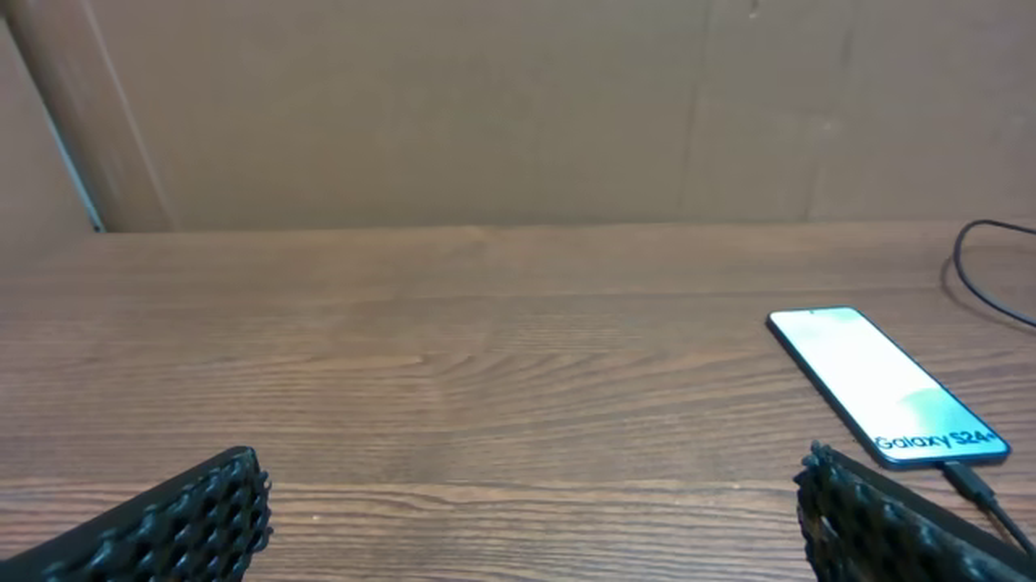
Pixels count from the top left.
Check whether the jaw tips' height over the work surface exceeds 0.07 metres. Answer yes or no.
Yes

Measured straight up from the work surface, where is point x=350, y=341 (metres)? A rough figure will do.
0.00 metres

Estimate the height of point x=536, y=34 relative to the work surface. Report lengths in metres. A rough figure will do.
0.20 metres

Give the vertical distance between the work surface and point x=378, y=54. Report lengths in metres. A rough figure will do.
0.19 metres

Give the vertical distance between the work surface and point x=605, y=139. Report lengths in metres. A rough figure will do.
0.10 metres

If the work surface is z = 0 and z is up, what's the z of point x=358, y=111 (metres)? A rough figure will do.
0.13 metres

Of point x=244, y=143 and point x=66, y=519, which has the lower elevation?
Point x=66, y=519

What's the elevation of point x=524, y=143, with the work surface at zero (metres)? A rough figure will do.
0.09 metres

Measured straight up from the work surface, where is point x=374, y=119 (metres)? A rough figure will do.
0.12 metres

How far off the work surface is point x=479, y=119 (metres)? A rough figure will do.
0.12 metres

